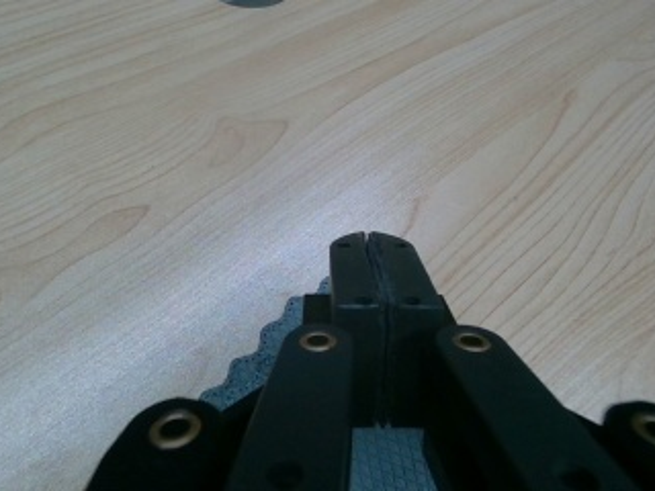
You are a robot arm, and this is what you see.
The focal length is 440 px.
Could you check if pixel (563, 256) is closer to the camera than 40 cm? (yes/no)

yes

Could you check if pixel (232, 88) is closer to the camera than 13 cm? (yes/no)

no

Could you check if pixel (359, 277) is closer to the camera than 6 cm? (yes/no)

no

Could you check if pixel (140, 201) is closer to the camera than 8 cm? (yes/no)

no

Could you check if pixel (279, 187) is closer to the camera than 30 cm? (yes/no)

yes

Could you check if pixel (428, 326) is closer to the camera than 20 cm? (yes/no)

yes

